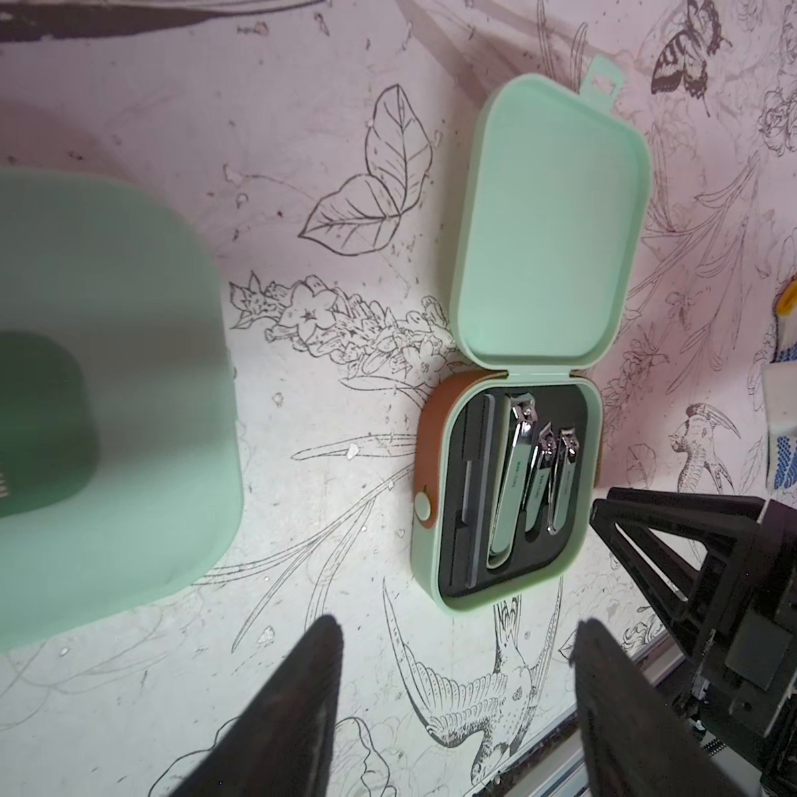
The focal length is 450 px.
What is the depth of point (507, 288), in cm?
20.2
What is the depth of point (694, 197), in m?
0.293
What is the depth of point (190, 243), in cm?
11.7
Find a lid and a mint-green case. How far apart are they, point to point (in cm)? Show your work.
Lid: pixel (560, 161), depth ≈ 22.1 cm
Mint-green case: pixel (42, 455), depth ≈ 10.7 cm
Offset in the image plane ≈ 19.2 cm
Depth offset = 22.1 - 10.7 = 11.4 cm
Straight-line distance = sqrt(offset in the image plane^2 + depth offset^2) = sqrt(19.2^2 + 11.4^2) = 22.3 cm
